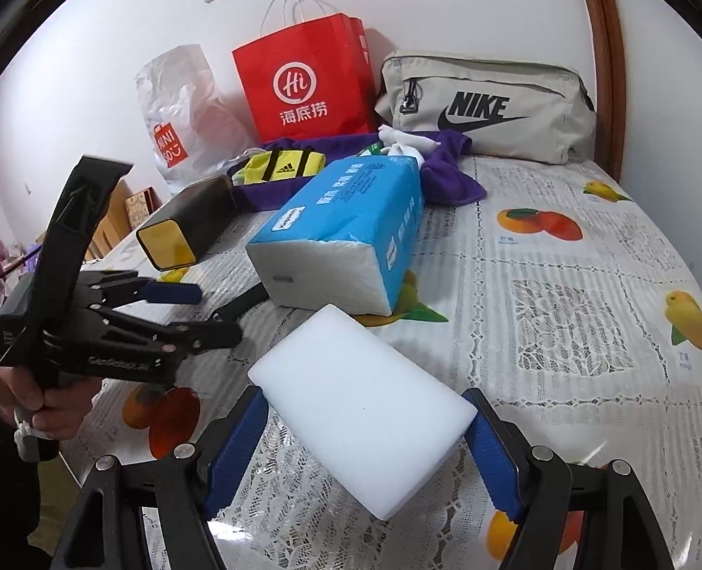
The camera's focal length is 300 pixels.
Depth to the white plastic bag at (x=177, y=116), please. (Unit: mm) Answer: 449 mm
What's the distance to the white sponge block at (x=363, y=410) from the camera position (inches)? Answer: 3.8 in
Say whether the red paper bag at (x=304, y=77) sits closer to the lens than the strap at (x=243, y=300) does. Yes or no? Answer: No
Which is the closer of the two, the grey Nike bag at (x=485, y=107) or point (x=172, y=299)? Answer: Point (x=172, y=299)
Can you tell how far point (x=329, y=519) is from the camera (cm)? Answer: 9.7 cm
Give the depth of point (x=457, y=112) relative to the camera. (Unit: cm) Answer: 37.9 cm
